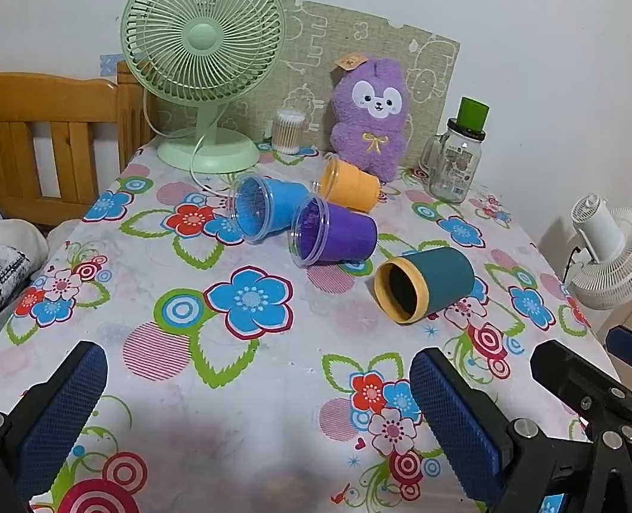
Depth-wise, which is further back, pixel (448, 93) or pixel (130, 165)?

Pixel (448, 93).

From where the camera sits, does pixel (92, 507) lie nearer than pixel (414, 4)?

Yes.

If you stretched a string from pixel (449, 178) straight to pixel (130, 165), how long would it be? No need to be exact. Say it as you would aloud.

Five hundred thirty-six millimetres.

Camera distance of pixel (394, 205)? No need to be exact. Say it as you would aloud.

Five hundred seventy-four millimetres.

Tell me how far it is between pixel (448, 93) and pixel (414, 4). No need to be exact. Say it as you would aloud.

One hundred ninety-two millimetres.

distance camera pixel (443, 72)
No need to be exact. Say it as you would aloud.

Six hundred thirty millimetres.

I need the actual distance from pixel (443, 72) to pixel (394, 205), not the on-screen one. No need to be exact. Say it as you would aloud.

Three hundred twelve millimetres.

